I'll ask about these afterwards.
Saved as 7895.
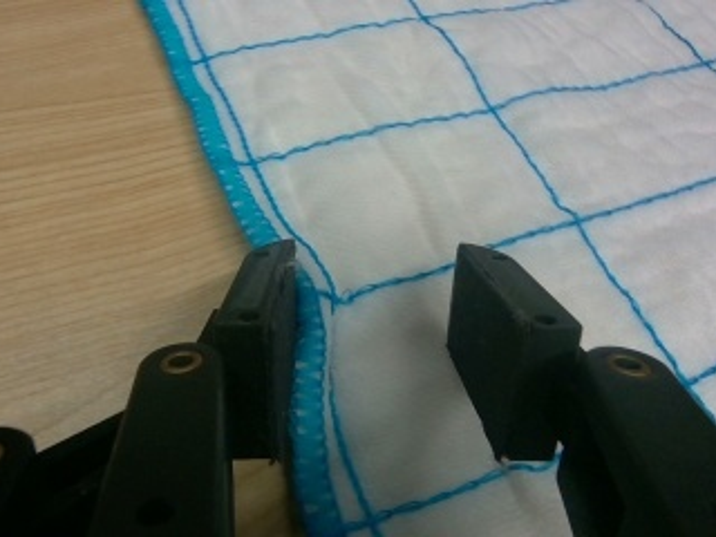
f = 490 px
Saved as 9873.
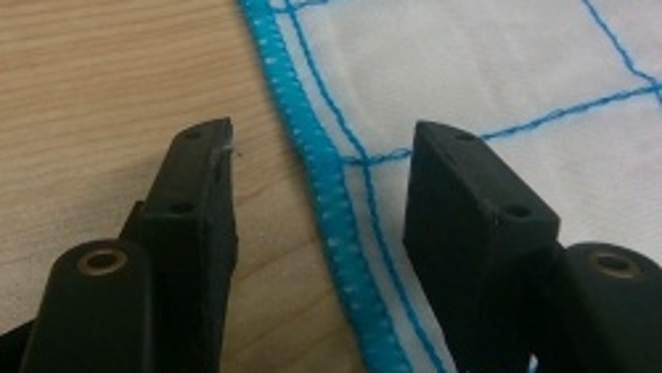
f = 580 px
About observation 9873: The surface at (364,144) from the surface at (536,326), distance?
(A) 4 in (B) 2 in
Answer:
(B)
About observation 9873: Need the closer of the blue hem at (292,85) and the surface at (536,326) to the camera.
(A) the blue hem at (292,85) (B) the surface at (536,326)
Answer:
(B)
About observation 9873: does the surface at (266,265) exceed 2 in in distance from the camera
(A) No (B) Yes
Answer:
(B)
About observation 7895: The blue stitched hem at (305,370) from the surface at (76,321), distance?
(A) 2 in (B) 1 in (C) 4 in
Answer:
(A)
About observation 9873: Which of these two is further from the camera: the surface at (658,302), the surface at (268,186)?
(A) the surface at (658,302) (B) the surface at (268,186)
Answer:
(B)
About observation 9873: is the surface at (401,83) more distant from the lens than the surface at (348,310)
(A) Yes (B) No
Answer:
(A)
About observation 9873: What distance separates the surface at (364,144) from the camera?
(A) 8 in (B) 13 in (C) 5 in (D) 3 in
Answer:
(C)
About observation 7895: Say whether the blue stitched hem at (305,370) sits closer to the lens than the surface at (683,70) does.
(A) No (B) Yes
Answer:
(B)
